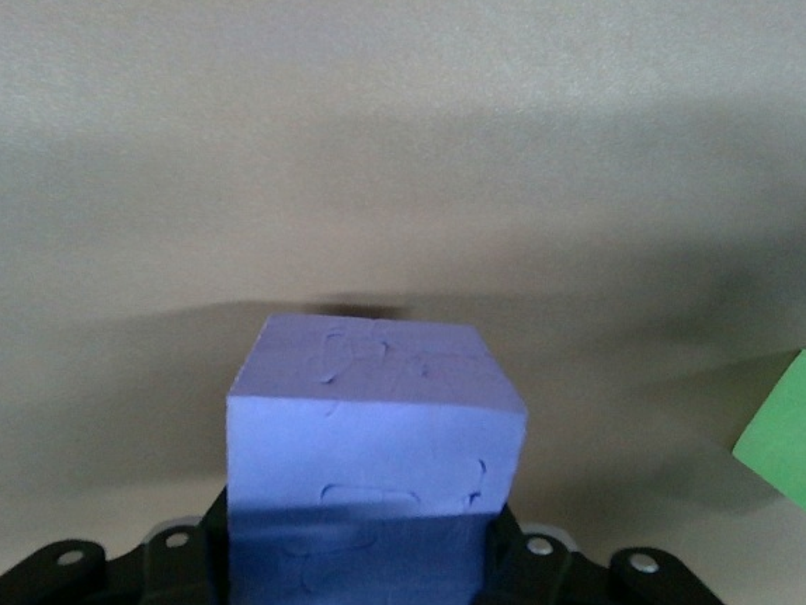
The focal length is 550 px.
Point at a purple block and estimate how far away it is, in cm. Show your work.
Location: (375, 431)
Endpoints: (229, 471), (513, 471)
Span in pixels = 513 - 229 = 284 px
Actual span ≈ 5.9 cm
Depth = focal length · actual span / span in pixels = 550 · 5.9 / 284 = 11.4 cm
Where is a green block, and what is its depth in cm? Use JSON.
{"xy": [794, 441], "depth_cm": 23.6}
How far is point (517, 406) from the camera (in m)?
0.12
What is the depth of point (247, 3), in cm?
16.0
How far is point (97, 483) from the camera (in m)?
0.20
